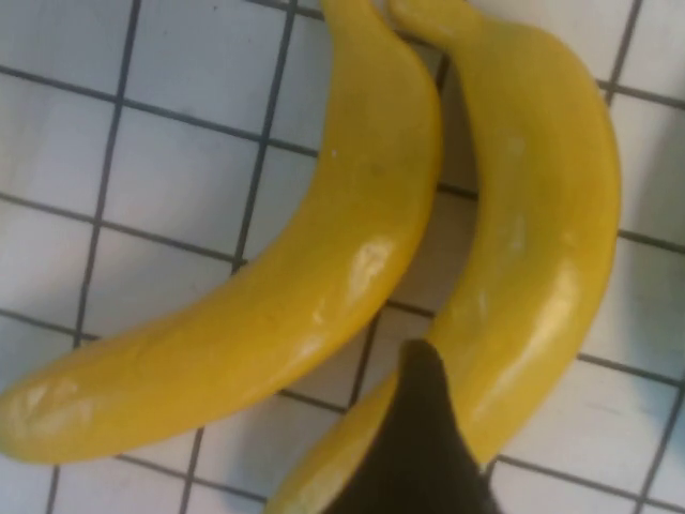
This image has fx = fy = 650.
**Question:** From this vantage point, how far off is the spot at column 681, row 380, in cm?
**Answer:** ~20.1 centimetres

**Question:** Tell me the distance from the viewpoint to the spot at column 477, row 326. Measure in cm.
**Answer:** ~17.1 centimetres

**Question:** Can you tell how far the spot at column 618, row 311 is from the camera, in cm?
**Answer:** ~20.0 centimetres

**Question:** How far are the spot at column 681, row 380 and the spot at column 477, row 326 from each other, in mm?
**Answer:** ~76 millimetres

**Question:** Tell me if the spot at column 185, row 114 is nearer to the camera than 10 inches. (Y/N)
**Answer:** Y

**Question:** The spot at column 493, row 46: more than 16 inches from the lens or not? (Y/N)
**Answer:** N

